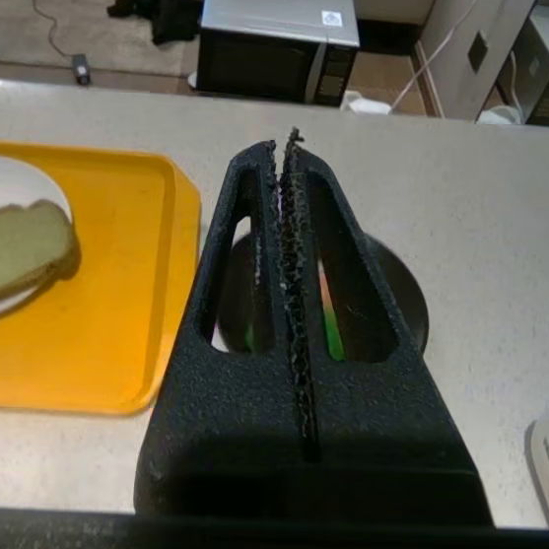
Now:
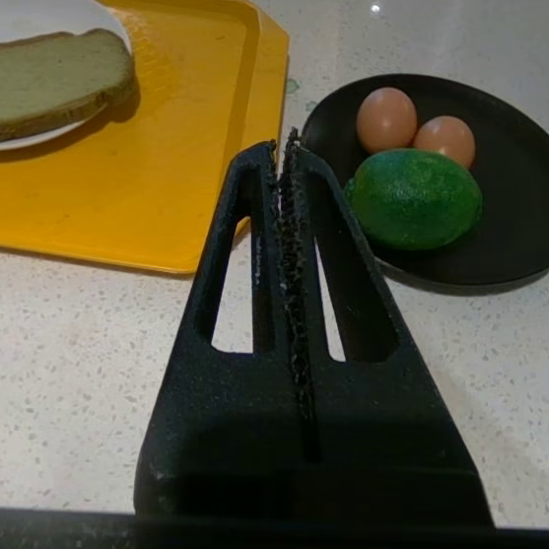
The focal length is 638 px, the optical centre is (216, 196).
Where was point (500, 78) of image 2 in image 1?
[370, 211]
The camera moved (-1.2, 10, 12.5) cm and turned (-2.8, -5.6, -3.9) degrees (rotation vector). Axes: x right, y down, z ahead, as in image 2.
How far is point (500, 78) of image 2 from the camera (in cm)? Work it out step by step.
In image 1: (370, 211)
Lens distortion: small
Corrected for the turn = (370, 211) rotated by (2.8, 5.6, 3.9) degrees = (437, 193)
Parallax in y = 193 - 78 = 115 px
Pixels from centre = 193 - 196 = -3 px
Depth = (focal length * move down - pixels from centre * move ahead) / parallax = (638 * 10 - (-3) * 12.5) / 115 = (6380 - (-37.5)) / 115 = 6417.5 / 115 = 55.8 cm
